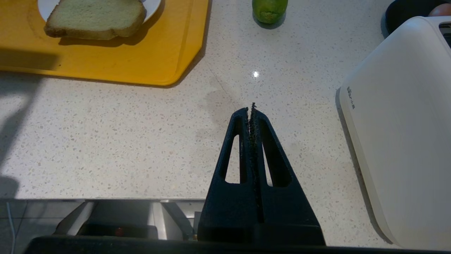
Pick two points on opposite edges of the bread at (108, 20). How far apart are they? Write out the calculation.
Real size ≈ 14.2 cm
Edge pixels: (47, 20), (144, 20)
Apparent size = 144 − 47 = 97 px
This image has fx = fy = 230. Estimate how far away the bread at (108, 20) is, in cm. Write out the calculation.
Distance = focal length × real size ÷ apparent size = 230 × 14.2 ÷ 97 = 33.7 cm
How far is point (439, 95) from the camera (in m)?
0.20
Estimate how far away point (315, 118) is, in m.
0.35
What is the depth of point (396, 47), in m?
0.24
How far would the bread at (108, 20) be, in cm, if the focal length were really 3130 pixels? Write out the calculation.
Distance = focal length × real size ÷ apparent size = 3130 × 14.2 ÷ 97 = 458.2 cm
